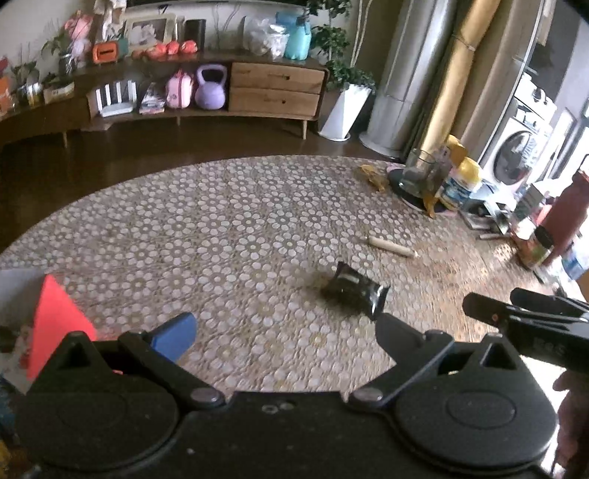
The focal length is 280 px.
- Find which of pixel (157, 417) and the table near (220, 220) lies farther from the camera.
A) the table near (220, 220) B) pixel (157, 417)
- A
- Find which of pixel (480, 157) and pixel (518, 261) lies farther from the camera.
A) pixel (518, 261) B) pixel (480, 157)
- B
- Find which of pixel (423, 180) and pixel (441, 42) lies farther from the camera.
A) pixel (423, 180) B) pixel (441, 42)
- B
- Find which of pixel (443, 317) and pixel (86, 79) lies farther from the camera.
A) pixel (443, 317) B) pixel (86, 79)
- B
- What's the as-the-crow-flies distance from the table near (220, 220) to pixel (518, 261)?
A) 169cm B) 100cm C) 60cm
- C
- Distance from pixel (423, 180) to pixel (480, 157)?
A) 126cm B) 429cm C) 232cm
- A
